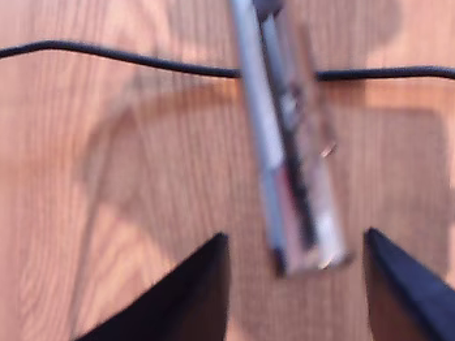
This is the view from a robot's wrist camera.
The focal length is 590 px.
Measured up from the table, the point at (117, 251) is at 0.0 centimeters.
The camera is 24.0 centimeters above the table.
